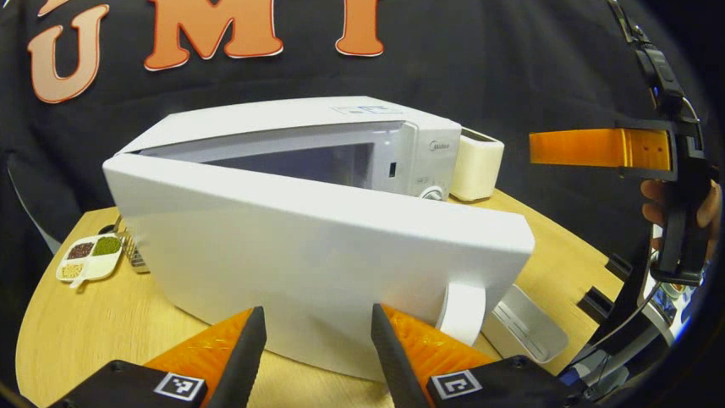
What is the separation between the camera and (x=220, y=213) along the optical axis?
14.7 centimetres

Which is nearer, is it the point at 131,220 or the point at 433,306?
the point at 433,306

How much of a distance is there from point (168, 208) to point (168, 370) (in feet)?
0.458

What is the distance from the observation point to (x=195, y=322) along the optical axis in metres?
0.280

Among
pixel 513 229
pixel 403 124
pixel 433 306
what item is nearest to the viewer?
pixel 513 229

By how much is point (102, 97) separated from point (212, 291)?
0.701 m

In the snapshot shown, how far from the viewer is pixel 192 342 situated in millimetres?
89

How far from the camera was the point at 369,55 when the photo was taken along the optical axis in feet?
2.278

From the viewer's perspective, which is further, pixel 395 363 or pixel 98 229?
pixel 98 229

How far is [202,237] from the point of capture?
166 mm

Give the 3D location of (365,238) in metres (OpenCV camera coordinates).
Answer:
(0.001, 0.019, 0.130)

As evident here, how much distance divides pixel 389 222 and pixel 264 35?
2.283 ft

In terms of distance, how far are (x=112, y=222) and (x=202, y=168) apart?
1.843 ft

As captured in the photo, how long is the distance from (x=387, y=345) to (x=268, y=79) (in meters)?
0.726

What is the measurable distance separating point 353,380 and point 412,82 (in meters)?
0.895

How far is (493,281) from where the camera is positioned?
128 millimetres

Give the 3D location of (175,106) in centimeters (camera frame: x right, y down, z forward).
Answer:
(-47.5, -29.4, 53.6)

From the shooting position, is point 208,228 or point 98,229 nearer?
point 208,228

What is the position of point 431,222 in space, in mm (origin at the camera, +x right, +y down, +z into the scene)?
(33, 10, 128)

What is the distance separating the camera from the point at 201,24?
438mm

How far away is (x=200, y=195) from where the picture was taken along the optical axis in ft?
0.474

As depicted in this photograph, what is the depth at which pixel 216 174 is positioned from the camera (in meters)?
0.154

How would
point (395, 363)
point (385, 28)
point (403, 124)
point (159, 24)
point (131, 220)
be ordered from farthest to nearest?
point (385, 28), point (159, 24), point (403, 124), point (131, 220), point (395, 363)
